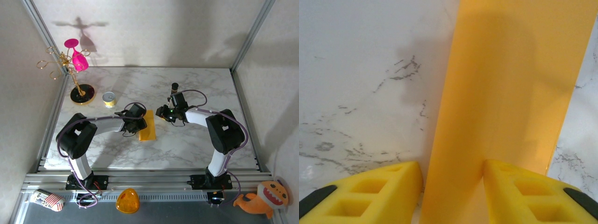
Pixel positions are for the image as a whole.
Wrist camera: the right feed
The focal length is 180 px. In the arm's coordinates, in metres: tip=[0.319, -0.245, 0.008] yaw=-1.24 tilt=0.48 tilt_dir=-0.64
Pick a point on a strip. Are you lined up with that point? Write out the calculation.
Strip: pixel (509, 93)
Spot straight below the gripper: (449, 168)
Error right in the image ≈ 0.033 m
Error up in the image ≈ 0.037 m
Image right, in the arm's axes = (cos(yaw), sin(yaw)) = (cos(-1.24), sin(-1.24)) = (0.325, -0.946)
Image up, in the arm's axes = (-sin(yaw), cos(yaw)) = (0.946, 0.325)
Move = error right · image right + error up · image up = 0.033 · (0.325, -0.946) + 0.037 · (0.946, 0.325) = (0.046, -0.019) m
Goal = tip + move = (0.319, -0.245) + (0.046, -0.019) = (0.365, -0.264) m
Length of the move = √(0.046² + (-0.019)²) = 0.050 m
Lined up (within 0.02 m)? 0.050 ≥ 0.02, so no
